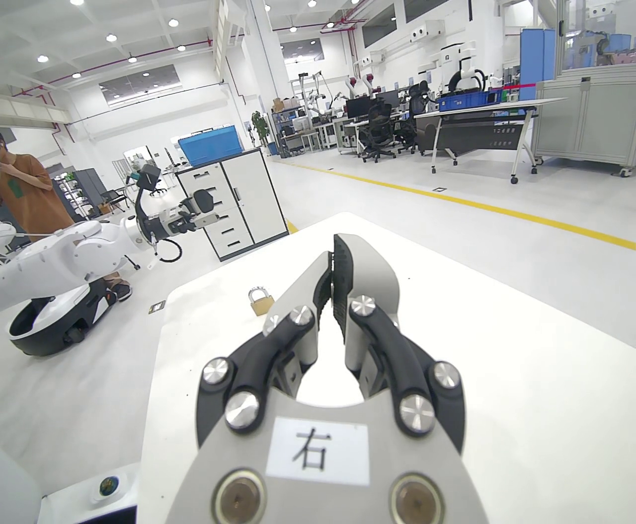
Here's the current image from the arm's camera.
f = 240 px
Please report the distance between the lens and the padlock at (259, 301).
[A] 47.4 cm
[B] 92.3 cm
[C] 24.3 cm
A
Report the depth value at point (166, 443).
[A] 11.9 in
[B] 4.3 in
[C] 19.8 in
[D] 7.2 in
A
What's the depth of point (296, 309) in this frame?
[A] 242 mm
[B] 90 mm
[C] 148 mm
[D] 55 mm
B
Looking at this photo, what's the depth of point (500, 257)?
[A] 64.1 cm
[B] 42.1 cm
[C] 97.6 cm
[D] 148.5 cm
D
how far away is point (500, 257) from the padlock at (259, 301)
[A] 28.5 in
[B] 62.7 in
B
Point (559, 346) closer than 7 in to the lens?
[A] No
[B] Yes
A
